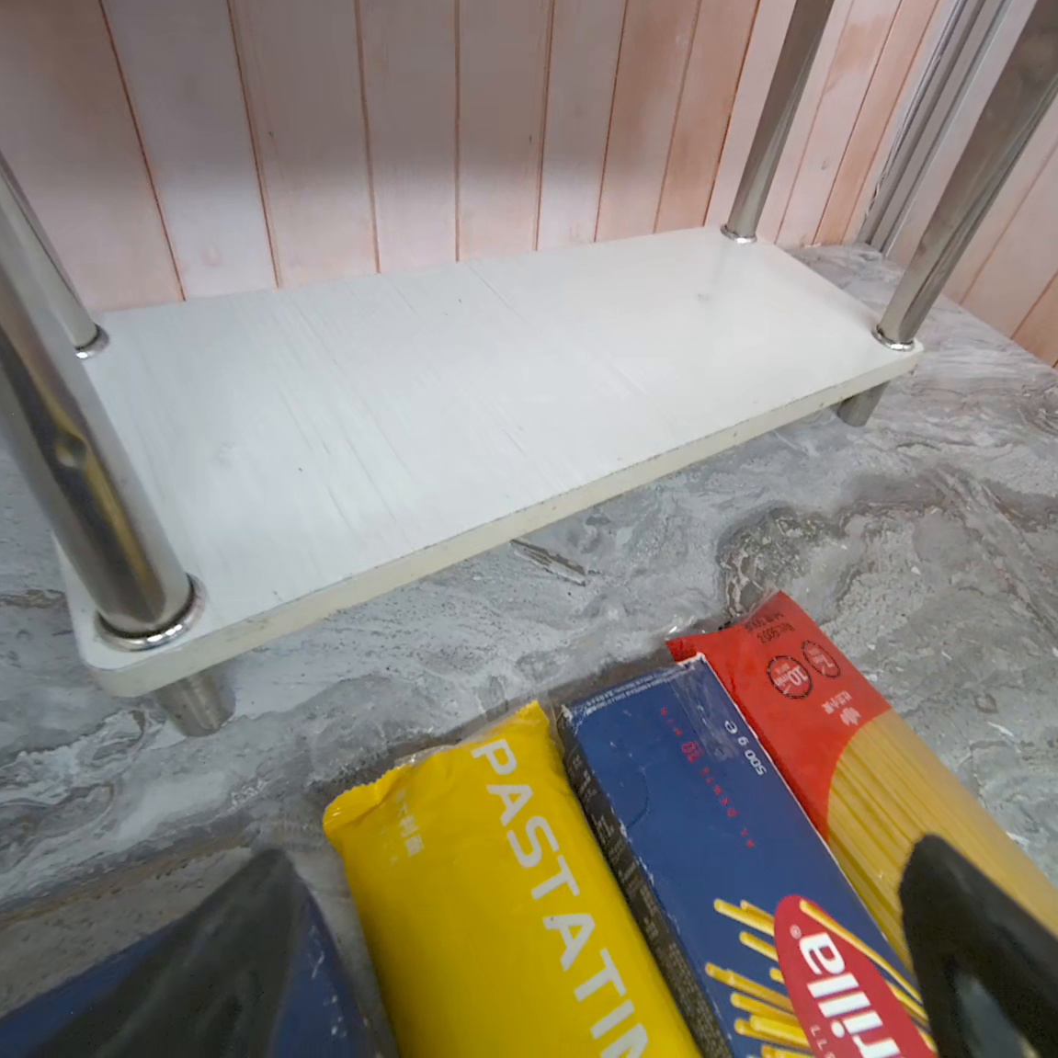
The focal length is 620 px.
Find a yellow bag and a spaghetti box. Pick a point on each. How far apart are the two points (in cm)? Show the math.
Yellow bag: at (509, 949), depth ≈ 19.2 cm
Spaghetti box: at (785, 979), depth ≈ 19.1 cm
Difference across the image ≈ 8.6 cm
Depth difference = 19.2 - 19.1 = 0.1 cm
Total distance = √(difference across the image² + depth difference²) = √(8.6² + 0.1²) = 8.6 cm
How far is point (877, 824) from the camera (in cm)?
24.2
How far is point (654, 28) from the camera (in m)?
0.510
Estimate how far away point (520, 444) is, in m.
0.292
